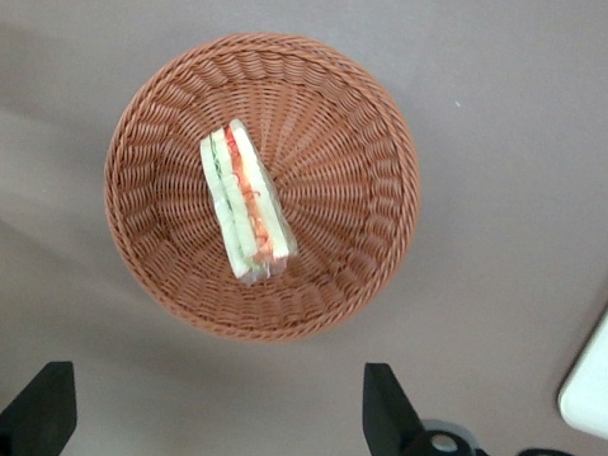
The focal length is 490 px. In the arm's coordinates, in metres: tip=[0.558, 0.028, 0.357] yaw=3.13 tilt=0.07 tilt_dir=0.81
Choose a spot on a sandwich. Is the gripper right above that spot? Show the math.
Sandwich: at (246, 205)
Spot straight below the gripper: (257, 209)
Offset right in the image ~ -0.009 m
Offset up in the image ~ 0.003 m
Image right, in the arm's axes = (cos(yaw), sin(yaw)) = (cos(3.13), sin(3.13)) = (-1.000, 0.012)
Image up, in the arm's axes = (-sin(yaw), cos(yaw)) = (-0.012, -1.000)
Move = offset right * image right + offset up * image up = -0.009 * (-1.000, 0.012) + 0.003 * (-0.012, -1.000) = (0.009, -0.003) m
Target = tip + move = (0.558, 0.028) + (0.009, -0.003) = (0.567, 0.025) m
Distance to move = sqrt(0.009**2 + (-0.003)**2) = 0.009 m
Lined up (within 0.02 m)? 0.009 < 0.02, so yes
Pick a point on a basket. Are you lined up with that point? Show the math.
Basket: at (358, 130)
Spot straight below the gripper: (257, 209)
Offset right in the image ~ 0.095 m
Offset up in the image ~ 0.061 m
Image right, in the arm's axes = (cos(yaw), sin(yaw)) = (cos(3.13), sin(3.13)) = (-1.000, 0.012)
Image up, in the arm's axes = (-sin(yaw), cos(yaw)) = (-0.012, -1.000)
Move = offset right * image right + offset up * image up = 0.095 * (-1.000, 0.012) + 0.061 * (-0.012, -1.000) = (-0.096, -0.060) m
Target = tip + move = (0.558, 0.028) + (-0.096, -0.060) = (0.462, -0.032) m
Distance to move = sqrt((-0.096)**2 + (-0.060)**2) = 0.113 m
Lined up (within 0.02 m)? 0.113 >= 0.02, so no
